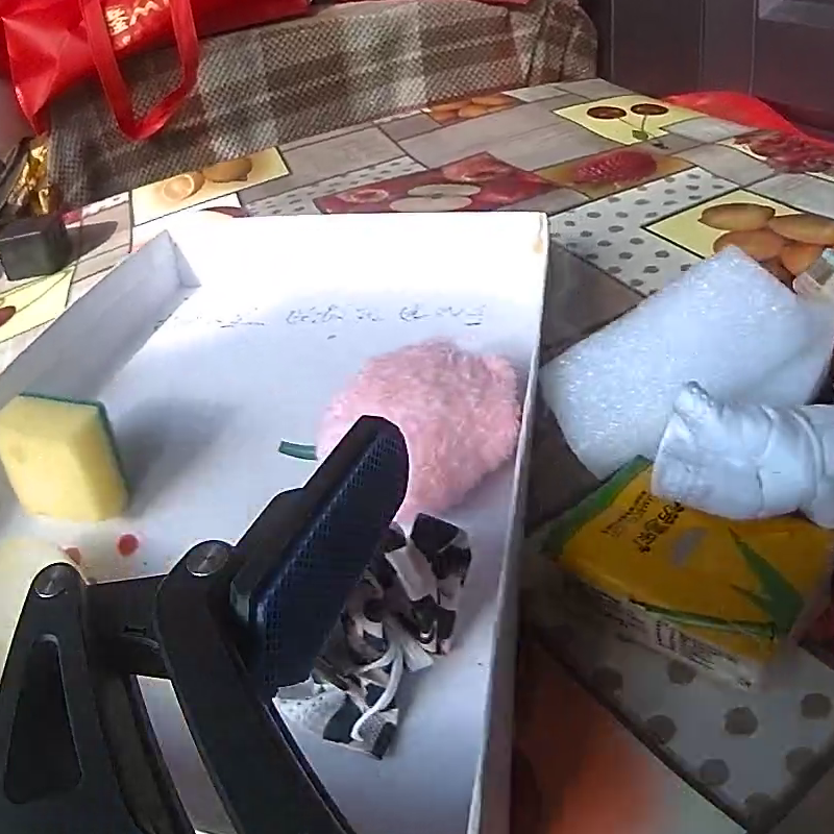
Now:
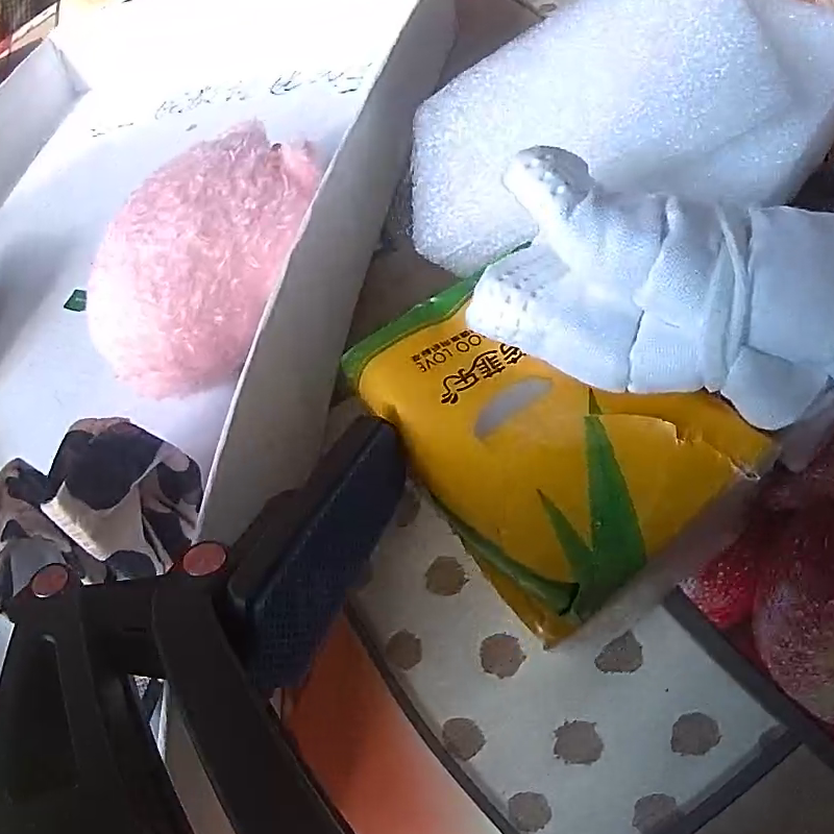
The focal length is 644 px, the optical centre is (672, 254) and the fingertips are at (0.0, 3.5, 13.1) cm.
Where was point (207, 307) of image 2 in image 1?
[449, 455]
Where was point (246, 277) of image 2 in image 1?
[474, 438]
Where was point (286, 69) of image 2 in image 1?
[409, 301]
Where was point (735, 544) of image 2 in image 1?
[825, 594]
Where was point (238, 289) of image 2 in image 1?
[468, 446]
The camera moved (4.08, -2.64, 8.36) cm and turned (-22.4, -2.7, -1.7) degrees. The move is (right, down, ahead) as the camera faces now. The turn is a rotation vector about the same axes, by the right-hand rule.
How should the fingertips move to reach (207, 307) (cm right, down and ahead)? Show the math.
Same point in image 1: (449, 455)
Lens distortion: too large to triangulate
Depth ≈ 11.4 cm
Right of the camera ≈ -10.2 cm
Down from the camera ≈ 1.2 cm
From the fingertips = (right, down, depth) − fingertips = (-10.2, 1.2, 11.4) − (0.0, 3.5, 13.1) = (-10.2, -2.3, -1.7) cm
Between the fingers? no
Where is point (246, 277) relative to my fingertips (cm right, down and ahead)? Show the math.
Same point in image 1: (474, 438)
Lens distortion: too large to triangulate
Depth ≈ 11.9 cm
Right of the camera ≈ -9.3 cm
Down from the camera ≈ 0.5 cm
From the fingertips = (right, down, depth) − fingertips = (-9.3, 0.5, 11.9) − (0.0, 3.5, 13.1) = (-9.3, -3.0, -1.2) cm
Between the fingers? no
